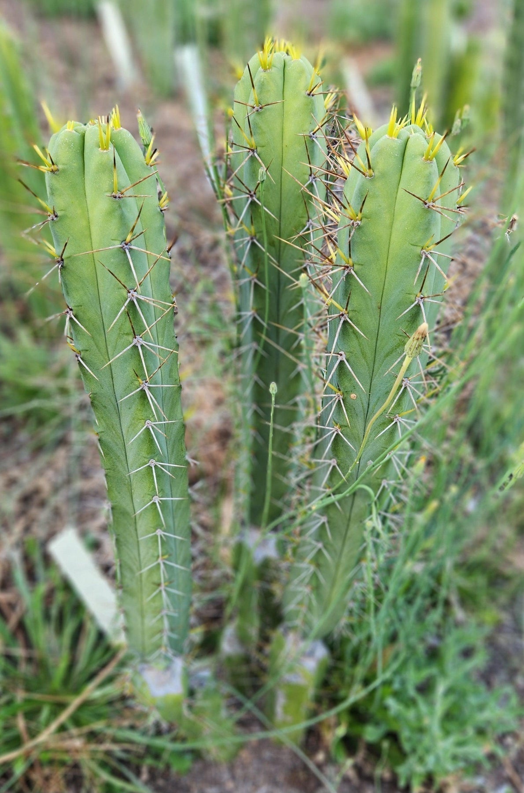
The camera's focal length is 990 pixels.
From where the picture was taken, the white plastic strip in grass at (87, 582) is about 793 mm away.
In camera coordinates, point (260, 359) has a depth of 636 mm.
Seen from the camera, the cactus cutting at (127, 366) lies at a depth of 536 mm.
